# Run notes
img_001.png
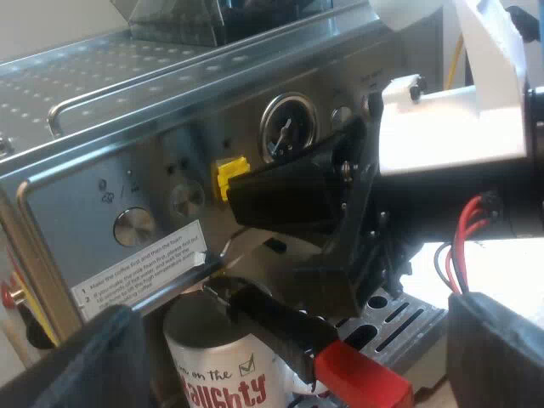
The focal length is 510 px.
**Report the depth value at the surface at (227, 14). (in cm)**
33.4

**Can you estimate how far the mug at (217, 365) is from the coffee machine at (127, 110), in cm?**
18.3

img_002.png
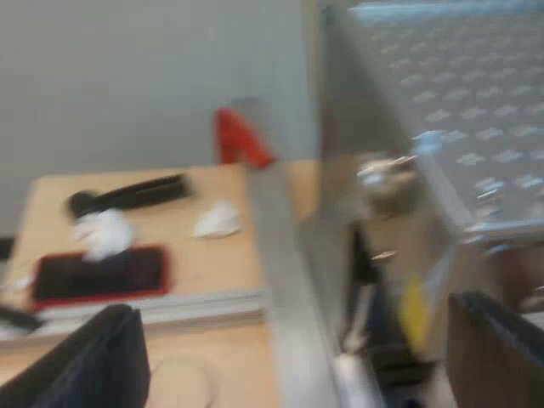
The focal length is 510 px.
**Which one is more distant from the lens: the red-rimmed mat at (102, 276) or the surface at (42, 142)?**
surface at (42, 142)

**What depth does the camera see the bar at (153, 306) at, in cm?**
53.8

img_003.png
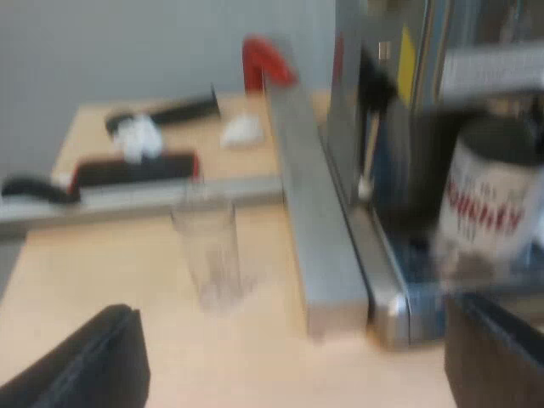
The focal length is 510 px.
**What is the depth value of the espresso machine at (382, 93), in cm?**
39.8

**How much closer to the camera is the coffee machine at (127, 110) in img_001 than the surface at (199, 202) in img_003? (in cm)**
20.1

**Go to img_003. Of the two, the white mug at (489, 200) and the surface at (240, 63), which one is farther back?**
surface at (240, 63)

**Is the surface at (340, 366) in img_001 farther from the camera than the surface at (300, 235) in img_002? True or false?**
False.

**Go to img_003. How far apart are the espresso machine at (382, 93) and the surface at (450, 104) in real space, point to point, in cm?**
11.1

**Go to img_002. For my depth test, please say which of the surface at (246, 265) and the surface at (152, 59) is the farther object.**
surface at (152, 59)

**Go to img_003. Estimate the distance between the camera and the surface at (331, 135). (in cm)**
55.8

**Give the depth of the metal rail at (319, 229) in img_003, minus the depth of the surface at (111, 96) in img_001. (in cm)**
22.3

